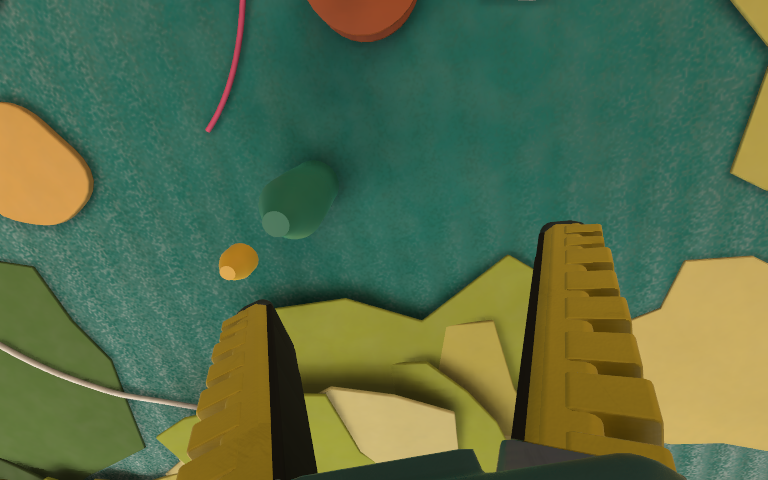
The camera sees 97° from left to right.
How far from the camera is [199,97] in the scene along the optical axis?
39.7cm

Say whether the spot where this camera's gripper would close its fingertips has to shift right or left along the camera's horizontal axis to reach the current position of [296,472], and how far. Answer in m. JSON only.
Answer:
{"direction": "left", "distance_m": 0.028}

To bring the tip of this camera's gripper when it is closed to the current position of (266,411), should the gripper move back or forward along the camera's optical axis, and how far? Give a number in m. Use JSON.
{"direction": "back", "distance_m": 0.056}

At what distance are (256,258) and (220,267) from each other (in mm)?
24

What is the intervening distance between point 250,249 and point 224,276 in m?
0.02

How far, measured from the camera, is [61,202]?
445mm

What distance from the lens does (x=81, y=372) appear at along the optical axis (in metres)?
0.57

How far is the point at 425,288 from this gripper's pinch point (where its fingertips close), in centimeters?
35.0

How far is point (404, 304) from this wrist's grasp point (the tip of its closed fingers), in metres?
0.36

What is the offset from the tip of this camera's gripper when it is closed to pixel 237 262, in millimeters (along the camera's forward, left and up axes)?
(76, 101, 8)

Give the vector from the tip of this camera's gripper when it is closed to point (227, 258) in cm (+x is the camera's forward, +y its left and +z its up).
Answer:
(7.6, 10.8, 1.0)

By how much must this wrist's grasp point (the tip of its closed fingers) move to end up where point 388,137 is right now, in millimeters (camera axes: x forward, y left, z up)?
(266, 3, 144)

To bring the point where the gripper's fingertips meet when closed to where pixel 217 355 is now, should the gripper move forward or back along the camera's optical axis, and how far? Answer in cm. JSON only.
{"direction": "back", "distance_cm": 2.8}

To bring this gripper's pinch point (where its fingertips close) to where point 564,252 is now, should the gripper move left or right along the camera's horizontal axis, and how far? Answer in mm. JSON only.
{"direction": "right", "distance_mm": 45}

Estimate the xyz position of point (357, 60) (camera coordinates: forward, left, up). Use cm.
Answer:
(37.4, 2.9, 19.8)

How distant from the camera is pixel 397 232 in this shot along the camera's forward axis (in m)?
0.45

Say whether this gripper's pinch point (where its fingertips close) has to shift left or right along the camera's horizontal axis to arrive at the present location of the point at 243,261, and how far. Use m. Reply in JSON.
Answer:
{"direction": "left", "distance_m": 0.099}

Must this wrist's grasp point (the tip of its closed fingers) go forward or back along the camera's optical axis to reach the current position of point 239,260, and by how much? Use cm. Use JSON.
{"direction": "forward", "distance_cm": 7.7}

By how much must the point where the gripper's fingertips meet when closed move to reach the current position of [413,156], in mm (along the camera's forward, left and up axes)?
(273, -27, 123)

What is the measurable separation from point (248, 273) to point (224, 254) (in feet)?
0.06
